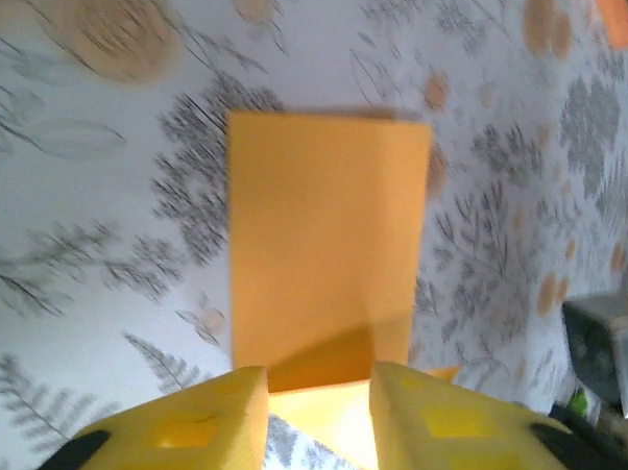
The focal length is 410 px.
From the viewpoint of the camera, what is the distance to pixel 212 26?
0.117m

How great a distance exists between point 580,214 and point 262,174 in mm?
352

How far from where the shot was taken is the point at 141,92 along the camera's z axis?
0.108 meters

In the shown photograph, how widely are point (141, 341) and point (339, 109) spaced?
10.6 centimetres

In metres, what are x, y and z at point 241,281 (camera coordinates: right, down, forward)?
(-0.025, 0.016, 0.140)

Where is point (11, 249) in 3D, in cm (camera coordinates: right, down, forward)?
(-7.2, 0.3, 9.5)

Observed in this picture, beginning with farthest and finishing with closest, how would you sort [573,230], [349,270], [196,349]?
[573,230], [349,270], [196,349]

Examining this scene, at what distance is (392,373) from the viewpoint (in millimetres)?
83

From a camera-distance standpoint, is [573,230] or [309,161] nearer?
[309,161]

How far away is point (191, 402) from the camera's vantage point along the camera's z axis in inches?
2.86

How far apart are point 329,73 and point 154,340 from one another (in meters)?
0.109

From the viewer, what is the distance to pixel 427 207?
0.676ft

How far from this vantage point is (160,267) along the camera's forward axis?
4.72 inches

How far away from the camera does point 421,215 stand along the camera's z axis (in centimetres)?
20.2

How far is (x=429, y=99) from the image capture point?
192mm

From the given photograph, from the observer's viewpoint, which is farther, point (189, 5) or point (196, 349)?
point (196, 349)

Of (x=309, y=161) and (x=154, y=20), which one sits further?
(x=309, y=161)

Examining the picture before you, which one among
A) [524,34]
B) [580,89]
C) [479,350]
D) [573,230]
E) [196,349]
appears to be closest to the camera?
[196,349]

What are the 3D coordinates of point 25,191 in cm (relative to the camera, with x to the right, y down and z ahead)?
(-6.8, -1.0, 9.5)

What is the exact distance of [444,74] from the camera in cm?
19.6

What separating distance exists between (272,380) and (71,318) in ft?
0.252

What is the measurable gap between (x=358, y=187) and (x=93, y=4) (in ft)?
0.354

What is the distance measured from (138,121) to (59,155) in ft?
0.070
